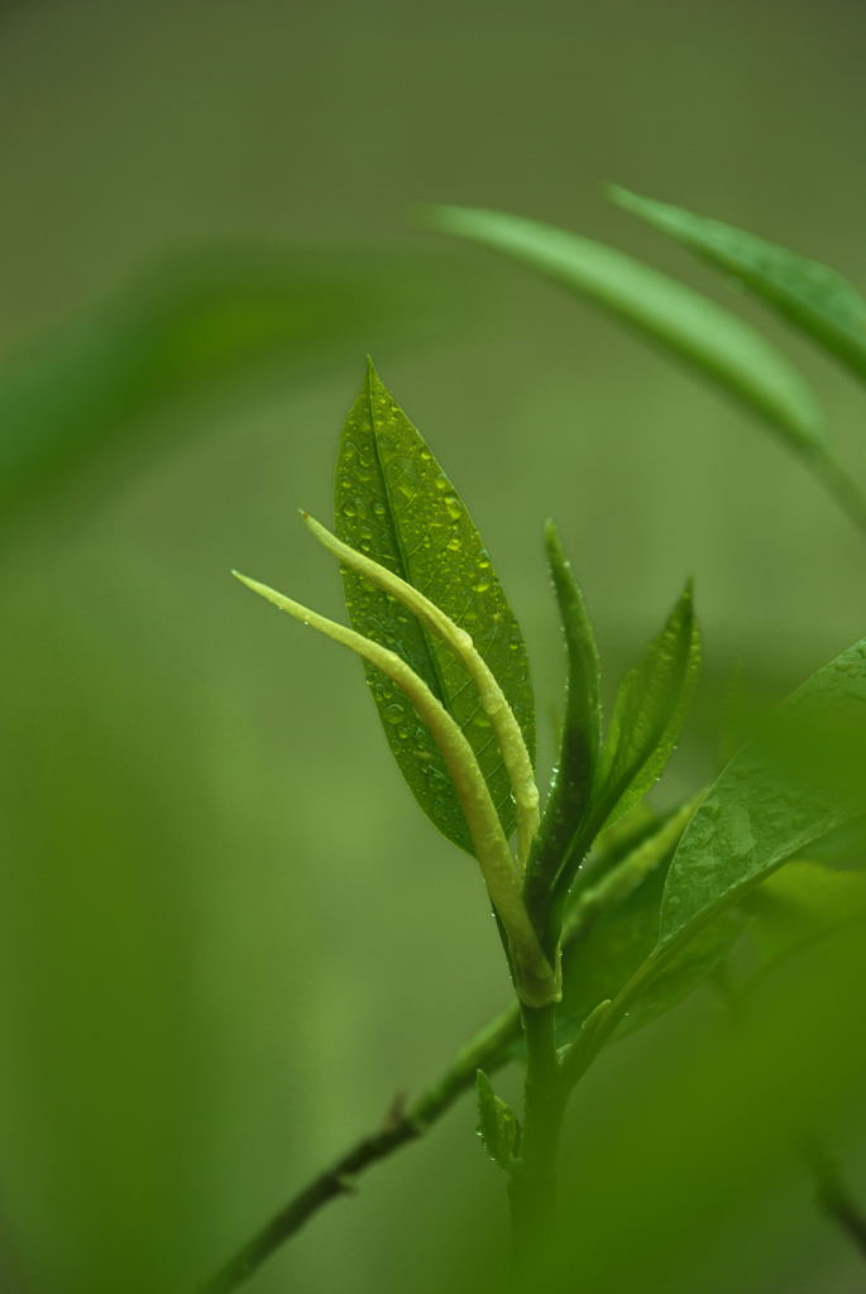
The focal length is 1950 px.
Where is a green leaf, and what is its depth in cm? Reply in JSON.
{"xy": [448, 575], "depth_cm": 19.1}
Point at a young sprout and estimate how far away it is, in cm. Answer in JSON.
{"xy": [469, 796], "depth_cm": 17.3}
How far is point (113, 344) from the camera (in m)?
0.120
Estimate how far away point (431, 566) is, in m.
0.191
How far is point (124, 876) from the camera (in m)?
0.124
